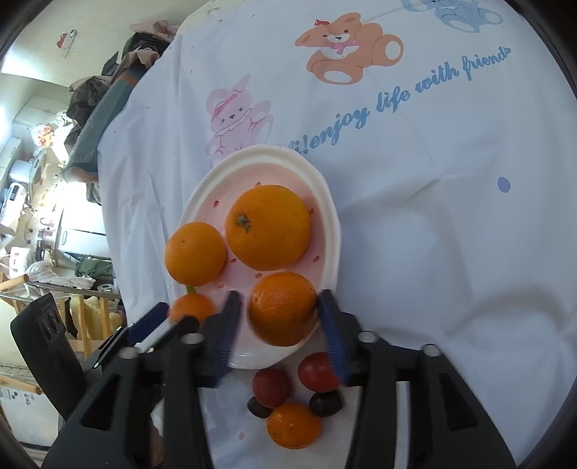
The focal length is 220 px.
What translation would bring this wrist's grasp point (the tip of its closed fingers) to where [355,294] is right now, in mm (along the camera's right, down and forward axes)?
(48, -1, 7)

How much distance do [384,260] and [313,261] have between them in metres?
0.052

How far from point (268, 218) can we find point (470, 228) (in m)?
0.129

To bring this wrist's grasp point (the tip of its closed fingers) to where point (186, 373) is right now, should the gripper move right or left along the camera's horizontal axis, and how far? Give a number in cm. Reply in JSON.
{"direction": "left", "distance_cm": 3.1}

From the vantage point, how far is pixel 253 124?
0.226 metres

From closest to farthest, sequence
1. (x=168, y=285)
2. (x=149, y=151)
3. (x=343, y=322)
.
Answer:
(x=343, y=322), (x=168, y=285), (x=149, y=151)

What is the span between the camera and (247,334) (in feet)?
0.608

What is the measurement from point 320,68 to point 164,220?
11.12 inches

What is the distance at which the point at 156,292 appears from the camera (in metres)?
0.267

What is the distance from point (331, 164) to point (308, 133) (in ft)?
0.138

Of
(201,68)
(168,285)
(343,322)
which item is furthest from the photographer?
(201,68)

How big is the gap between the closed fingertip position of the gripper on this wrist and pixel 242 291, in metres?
0.086

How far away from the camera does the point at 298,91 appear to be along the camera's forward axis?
0.619 ft

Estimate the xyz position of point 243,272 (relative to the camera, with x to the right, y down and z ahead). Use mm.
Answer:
(-35, 31, 209)

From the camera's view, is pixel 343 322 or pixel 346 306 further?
pixel 346 306

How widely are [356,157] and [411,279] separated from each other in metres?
0.093

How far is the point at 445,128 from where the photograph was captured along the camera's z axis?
0.106 m

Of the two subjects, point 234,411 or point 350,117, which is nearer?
point 350,117

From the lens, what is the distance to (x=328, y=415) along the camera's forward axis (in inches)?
4.83

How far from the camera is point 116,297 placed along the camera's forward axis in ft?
3.835

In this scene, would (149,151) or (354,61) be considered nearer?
(354,61)

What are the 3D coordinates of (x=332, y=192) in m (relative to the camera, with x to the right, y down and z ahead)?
(0.039, -0.035, 0.158)

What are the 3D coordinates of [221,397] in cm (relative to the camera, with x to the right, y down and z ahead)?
(-6.3, 17.1, 19.1)

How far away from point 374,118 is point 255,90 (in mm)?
164

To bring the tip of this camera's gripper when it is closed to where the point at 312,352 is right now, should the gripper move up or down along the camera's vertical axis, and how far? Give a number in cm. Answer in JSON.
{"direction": "down", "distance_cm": 4.7}

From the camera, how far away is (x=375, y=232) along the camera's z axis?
13.4 centimetres

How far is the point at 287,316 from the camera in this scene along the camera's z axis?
4.08 inches
